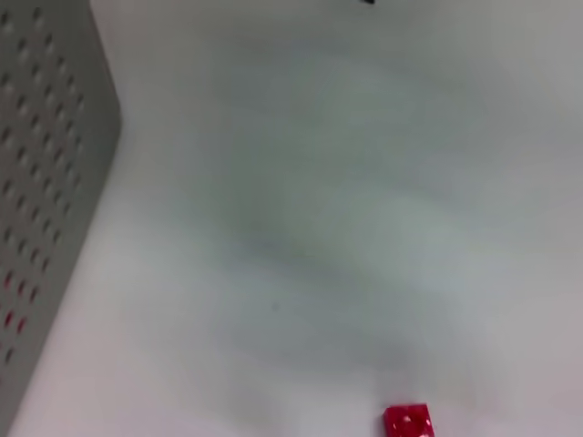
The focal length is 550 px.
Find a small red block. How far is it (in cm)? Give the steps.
Pixel: (405, 421)
Edge pixels: (383, 420), (430, 420)
Apparent size = 430 − 383 = 47 px
Actual size ≈ 1.7 cm
Depth = focal length × actual size ÷ apparent size = 550 × 1.7 ÷ 47 = 19.9 cm
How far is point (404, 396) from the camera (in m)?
0.22
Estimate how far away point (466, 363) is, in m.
0.22
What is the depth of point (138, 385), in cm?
21.1
